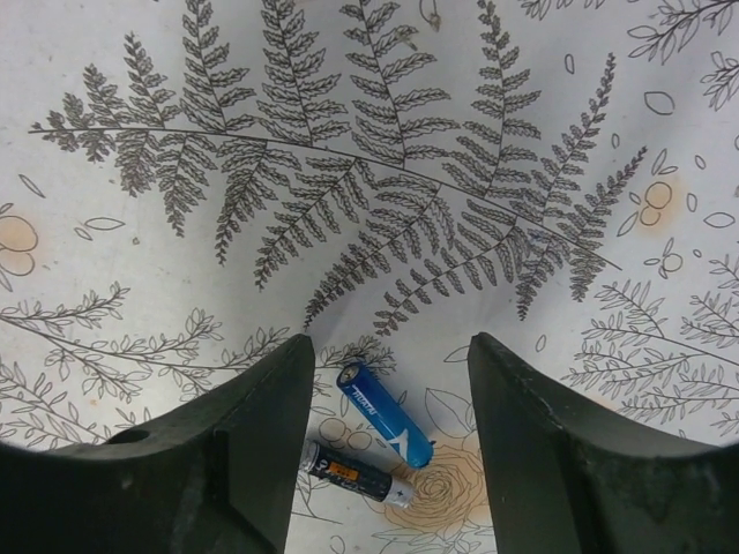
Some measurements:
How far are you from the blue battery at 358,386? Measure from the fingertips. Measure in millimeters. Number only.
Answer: 17
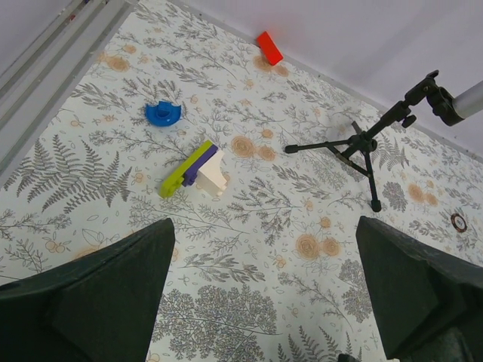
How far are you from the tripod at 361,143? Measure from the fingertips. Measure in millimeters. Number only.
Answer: 412
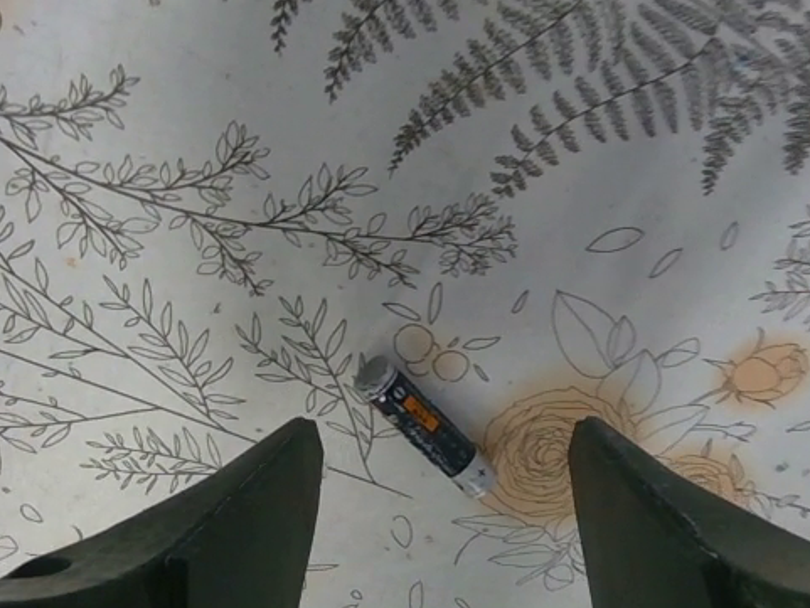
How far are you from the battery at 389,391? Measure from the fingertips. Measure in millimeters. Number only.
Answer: 17
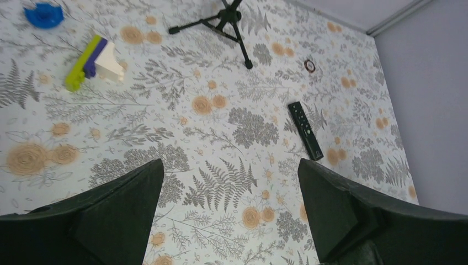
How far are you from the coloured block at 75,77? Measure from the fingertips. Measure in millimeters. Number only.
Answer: 323
